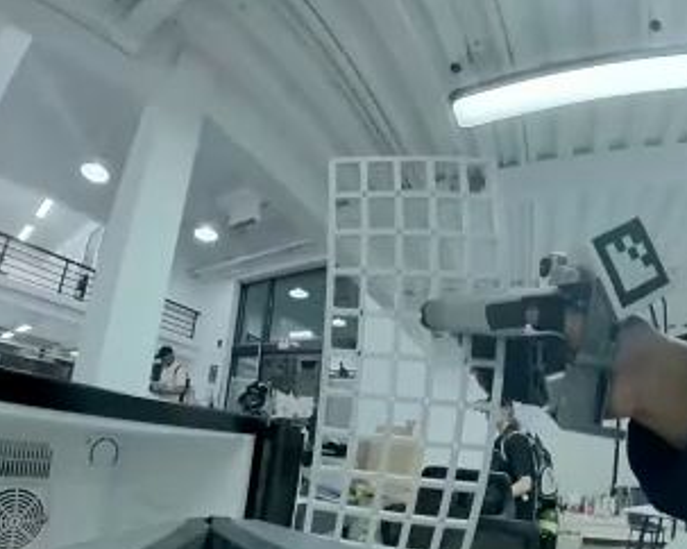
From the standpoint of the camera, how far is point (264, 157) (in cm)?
203.5

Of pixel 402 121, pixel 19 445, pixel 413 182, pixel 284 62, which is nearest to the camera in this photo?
pixel 19 445

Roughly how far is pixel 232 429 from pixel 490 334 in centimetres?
26.3

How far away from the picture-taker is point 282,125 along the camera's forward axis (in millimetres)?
2150

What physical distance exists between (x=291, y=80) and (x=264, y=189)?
0.694 m

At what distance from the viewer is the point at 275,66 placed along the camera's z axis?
5.808ft

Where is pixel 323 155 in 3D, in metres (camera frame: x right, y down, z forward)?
(-0.108, -0.798, 2.387)

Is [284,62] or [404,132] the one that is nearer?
[284,62]

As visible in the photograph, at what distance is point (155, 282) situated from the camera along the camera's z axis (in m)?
1.143

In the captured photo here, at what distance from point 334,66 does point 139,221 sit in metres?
1.301

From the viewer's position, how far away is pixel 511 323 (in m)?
0.264

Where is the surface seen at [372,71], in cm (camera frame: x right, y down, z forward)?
(20.7, -104.6, 181.6)

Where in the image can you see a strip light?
[574, 87]

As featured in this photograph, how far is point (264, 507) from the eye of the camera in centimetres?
32.4

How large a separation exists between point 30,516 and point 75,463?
0.094m

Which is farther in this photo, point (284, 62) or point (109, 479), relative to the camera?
point (284, 62)

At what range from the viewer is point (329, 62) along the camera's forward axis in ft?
5.781

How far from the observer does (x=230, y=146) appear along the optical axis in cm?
188.6
